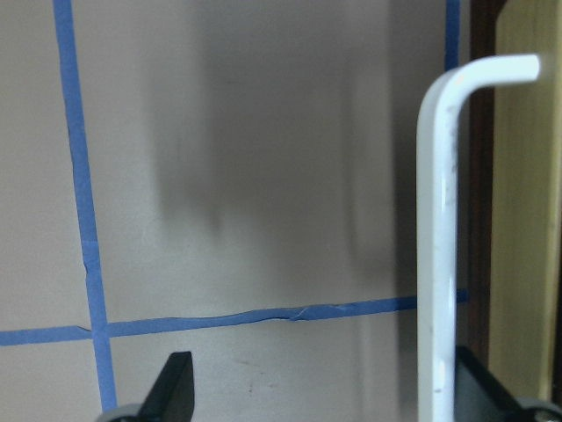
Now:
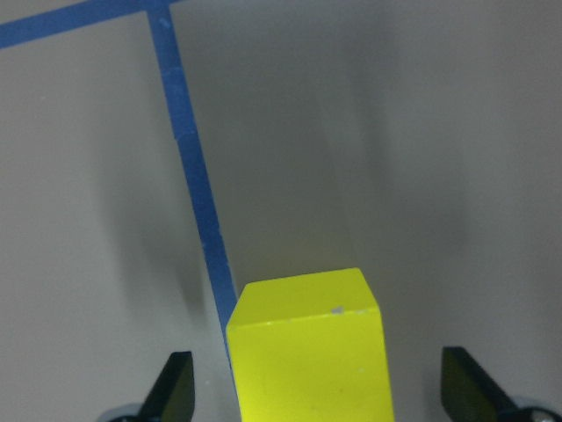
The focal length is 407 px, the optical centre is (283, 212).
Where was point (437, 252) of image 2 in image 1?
out of view
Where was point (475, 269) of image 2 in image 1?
out of view
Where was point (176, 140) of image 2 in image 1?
out of view
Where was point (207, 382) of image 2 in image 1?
out of view
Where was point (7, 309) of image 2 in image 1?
out of view
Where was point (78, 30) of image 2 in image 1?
out of view
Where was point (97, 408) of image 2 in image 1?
out of view
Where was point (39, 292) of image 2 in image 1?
out of view
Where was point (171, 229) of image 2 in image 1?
out of view
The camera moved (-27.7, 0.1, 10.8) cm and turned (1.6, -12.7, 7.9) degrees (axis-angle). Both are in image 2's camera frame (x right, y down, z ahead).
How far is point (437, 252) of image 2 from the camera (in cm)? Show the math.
In image 1: out of view, so can't triangulate
Estimated depth ≈ 17.7 cm
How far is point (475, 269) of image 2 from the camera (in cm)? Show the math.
In image 1: out of view, so can't triangulate
Estimated depth ≈ 17.7 cm
